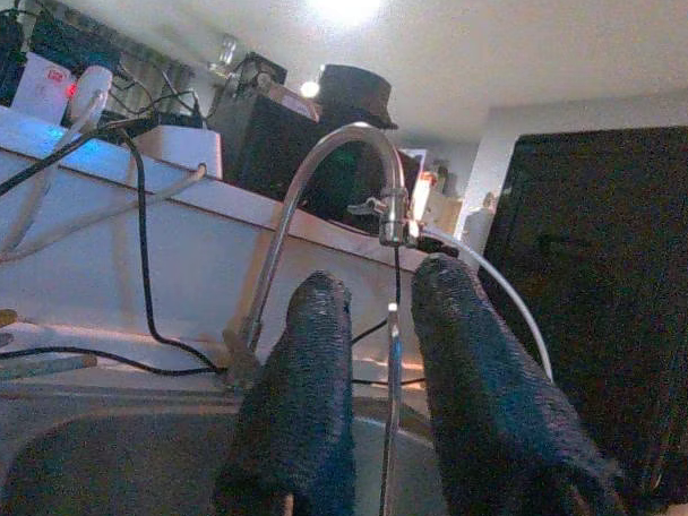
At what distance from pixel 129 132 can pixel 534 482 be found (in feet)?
1.693

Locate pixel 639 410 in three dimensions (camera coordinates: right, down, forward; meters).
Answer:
(0.316, 0.163, 0.481)

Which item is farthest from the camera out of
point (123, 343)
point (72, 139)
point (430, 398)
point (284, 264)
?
point (284, 264)

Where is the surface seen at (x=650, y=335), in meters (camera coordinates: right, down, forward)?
(0.327, 0.083, 0.483)

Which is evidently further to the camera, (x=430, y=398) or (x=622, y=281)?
(x=622, y=281)

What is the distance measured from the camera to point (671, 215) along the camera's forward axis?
48.7 centimetres

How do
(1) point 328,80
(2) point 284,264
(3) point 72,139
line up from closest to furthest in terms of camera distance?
1. (3) point 72,139
2. (2) point 284,264
3. (1) point 328,80

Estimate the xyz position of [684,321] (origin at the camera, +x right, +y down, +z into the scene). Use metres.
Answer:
(0.350, 0.066, 0.465)

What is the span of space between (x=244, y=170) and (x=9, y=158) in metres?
0.278

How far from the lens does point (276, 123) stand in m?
0.650

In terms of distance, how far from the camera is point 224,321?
22.09 inches

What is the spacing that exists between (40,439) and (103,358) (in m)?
0.136

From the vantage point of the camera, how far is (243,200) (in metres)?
0.534

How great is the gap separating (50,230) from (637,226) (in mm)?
621

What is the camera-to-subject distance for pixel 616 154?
21.44 inches

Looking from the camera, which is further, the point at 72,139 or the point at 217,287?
the point at 217,287

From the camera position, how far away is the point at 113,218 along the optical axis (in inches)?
18.76

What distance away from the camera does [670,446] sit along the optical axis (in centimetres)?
47.3

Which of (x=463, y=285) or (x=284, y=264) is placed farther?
(x=284, y=264)

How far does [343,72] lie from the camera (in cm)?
75.8

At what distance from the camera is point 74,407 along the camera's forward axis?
401 mm

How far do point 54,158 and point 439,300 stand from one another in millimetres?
418

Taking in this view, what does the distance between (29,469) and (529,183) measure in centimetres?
63.3
